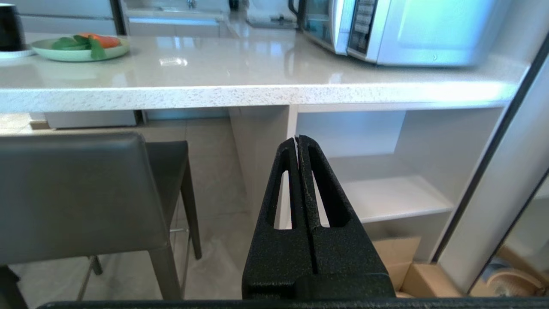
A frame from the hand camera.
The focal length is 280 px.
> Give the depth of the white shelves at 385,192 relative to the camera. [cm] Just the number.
91.3
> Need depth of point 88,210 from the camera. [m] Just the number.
0.497
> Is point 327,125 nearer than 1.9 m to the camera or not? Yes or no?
yes
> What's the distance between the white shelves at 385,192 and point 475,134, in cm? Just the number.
30.8
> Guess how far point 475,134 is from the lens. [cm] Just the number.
79.9
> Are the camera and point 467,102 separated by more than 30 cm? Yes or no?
yes
